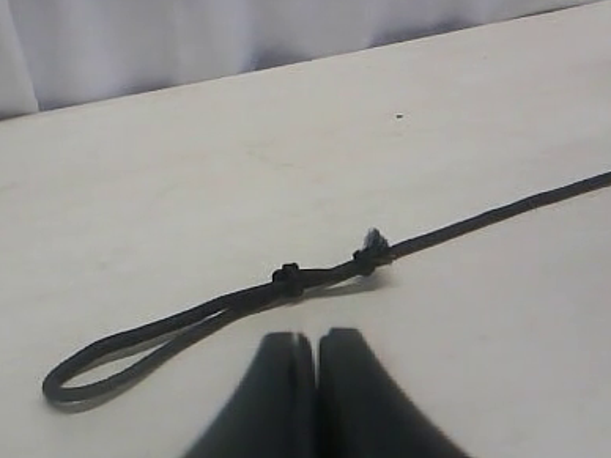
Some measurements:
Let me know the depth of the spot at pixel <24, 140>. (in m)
Approximately 0.621 metres

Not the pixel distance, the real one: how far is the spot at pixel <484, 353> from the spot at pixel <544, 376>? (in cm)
Approximately 3.1 centimetres

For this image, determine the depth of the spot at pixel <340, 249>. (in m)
Approximately 0.474 metres

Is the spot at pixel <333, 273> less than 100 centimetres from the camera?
Yes

